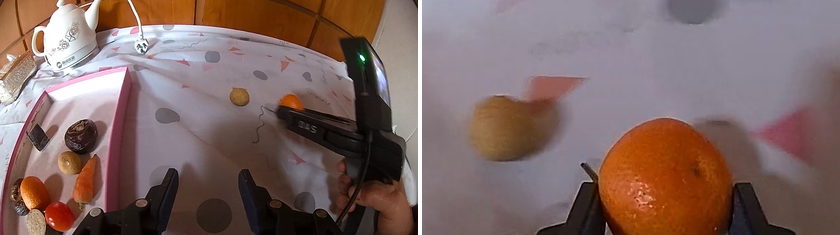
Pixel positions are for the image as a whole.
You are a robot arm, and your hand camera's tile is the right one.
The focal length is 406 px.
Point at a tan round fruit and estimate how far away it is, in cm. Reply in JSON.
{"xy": [507, 130], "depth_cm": 13.7}
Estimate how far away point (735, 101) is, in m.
0.156
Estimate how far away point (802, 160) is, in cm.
13.5
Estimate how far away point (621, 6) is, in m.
0.199
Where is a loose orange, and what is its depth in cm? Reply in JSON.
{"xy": [668, 185], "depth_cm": 9.9}
